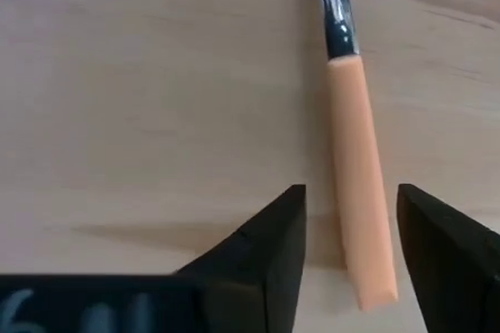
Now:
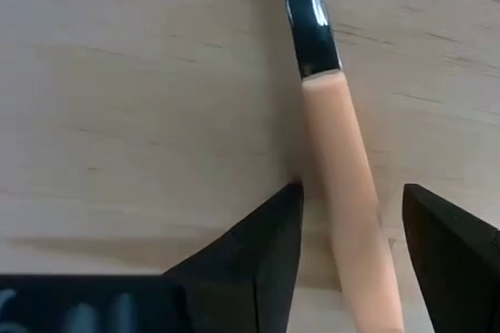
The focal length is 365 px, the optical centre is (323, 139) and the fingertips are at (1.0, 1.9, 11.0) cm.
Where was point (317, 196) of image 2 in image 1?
[327, 180]
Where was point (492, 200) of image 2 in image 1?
[467, 179]
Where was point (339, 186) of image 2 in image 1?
[347, 168]
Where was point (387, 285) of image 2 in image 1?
[385, 260]
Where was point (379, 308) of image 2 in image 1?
[378, 281]
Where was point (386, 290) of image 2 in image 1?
[384, 264]
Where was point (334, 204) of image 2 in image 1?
[344, 185]
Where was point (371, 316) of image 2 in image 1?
[371, 288]
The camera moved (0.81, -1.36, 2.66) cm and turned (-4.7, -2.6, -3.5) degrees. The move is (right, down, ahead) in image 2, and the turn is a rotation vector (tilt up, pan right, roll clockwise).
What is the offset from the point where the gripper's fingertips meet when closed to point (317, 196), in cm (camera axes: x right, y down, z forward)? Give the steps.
Match in image 1: (327, 180)
Lens distortion: small
Without the rotation = (327, 180) rotated by (4.7, 2.6, 3.5) degrees = (342, 151)
Parallax in y = 151 − 196 = -45 px
Pixels from centre = 151 − 139 = 12 px
Depth = (focal length × move down − pixels from centre × move ahead) ÷ parallax = (365 × (-1.36) − 12 × 2.66) ÷ (-45) = (-496.4 − 31.92) ÷ (-45) = -528.32 ÷ (-45) = 11.7 cm
Right of the camera = (x − centre x) × depth ÷ focal length = (317 − 323) × 11.7 ÷ 365 = -0.2 cm
Down from the camera = (y − centre y) × depth ÷ focal length = (196 − 139) × 11.7 ÷ 365 = 1.8 cm
Offset = (right, down, depth) − fingertips = (-0.2, 1.8, 11.7) − (1.0, 1.9, 11.0) = (-1.2, -0.1, 0.7) cm
Between the fingers? maybe
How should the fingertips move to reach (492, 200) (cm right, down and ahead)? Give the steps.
Match in image 1: (467, 179)
Lens distortion: small
Without the rotation = (467, 179) rotated by (4.7, 2.6, 3.5) degrees = (484, 159)
Parallax in y = 159 − 200 = -41 px
Pixels from centre = 159 − 139 = 20 px
Depth = (focal length × move down − pixels from centre × move ahead) ÷ parallax = (365 × (-1.36) − 20 × 2.66) ÷ (-41) = (-496.4 − 53.2) ÷ (-41) = -549.6 ÷ (-41) = 13.4 cm
Right of the camera = (x − centre x) × depth ÷ focal length = (492 − 323) × 13.4 ÷ 365 = 6.2 cm
Down from the camera = (y − centre y) × depth ÷ focal length = (200 − 139) × 13.4 ÷ 365 = 2.2 cm
Offset = (right, down, depth) − fingertips = (6.2, 2.2, 13.4) − (1.0, 1.9, 11.0) = (5.2, 0.3, 2.4) cm
Between the fingers? no
